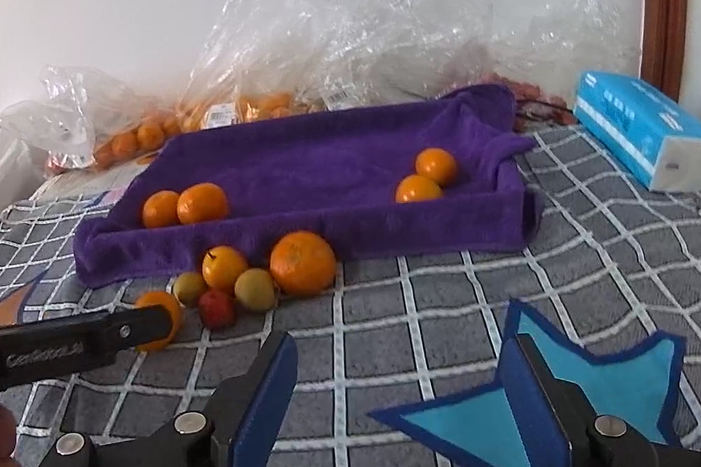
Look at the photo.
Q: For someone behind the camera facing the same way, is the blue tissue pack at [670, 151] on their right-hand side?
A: Yes.
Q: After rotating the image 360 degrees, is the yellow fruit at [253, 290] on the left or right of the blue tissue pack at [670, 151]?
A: Left.
